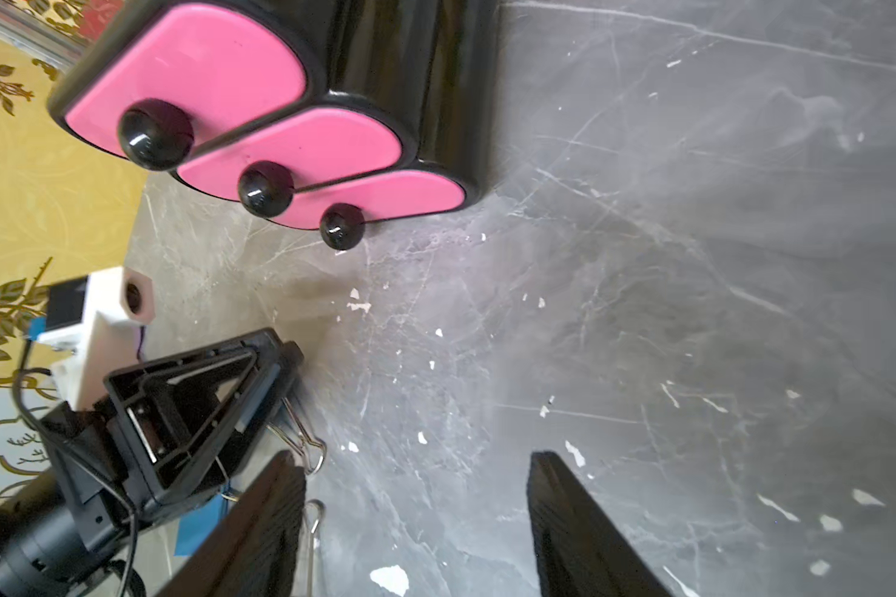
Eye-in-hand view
Which way should I jog the tool to line it up with the black knob seen at 154,130, left or right? Reply in plain English.

The answer is left.

What advance is still needed to bring the fingertips level with the black knob seen at 154,130? Reply in plain English.

Approx. 12.0 centimetres.

Before grasping, in my camera's picture, do I need to go up or down to point straight at the black knob seen at 154,130? Reply in plain English.

Direction: up.

